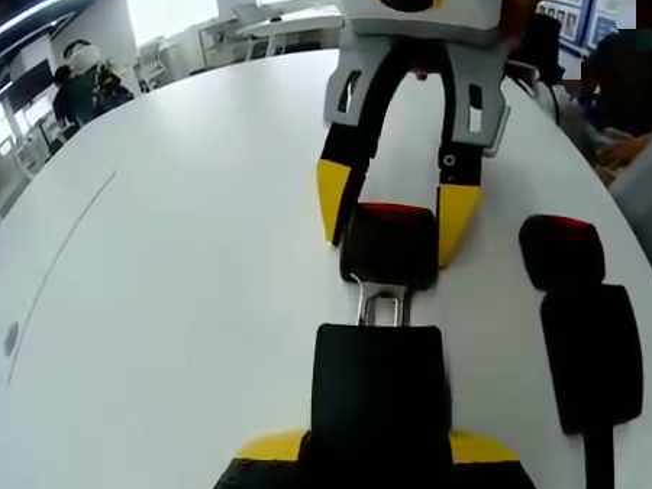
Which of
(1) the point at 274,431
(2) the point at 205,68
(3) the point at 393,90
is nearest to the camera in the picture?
(1) the point at 274,431

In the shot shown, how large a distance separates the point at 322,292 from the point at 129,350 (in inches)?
5.33

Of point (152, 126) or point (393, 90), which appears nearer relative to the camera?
point (393, 90)

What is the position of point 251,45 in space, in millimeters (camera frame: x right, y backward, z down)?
(-663, -2076, -1632)

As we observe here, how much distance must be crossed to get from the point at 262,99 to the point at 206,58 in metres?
5.107

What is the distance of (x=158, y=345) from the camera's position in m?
0.164

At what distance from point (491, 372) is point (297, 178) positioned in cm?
20.1

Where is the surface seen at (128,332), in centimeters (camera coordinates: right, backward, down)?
(-13.9, -17.4, 5.3)

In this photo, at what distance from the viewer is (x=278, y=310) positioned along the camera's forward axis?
16.8 cm

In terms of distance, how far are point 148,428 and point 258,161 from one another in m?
0.235

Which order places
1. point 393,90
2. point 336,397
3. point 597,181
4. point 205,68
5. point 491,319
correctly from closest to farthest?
point 336,397 < point 491,319 < point 393,90 < point 597,181 < point 205,68

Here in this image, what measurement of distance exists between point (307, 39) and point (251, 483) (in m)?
2.770

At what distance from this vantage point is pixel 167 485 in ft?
0.349

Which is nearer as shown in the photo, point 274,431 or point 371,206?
point 274,431

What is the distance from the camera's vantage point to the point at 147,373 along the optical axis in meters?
0.151

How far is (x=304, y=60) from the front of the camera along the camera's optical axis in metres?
0.557

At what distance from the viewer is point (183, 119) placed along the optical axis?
423mm

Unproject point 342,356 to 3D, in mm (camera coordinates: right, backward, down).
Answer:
(6, -106, 41)

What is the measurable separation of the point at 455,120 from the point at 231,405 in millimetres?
184

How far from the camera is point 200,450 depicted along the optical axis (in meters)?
0.119

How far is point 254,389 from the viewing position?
0.139 meters

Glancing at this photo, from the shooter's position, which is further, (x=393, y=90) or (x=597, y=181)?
(x=597, y=181)

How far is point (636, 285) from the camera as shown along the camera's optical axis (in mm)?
136
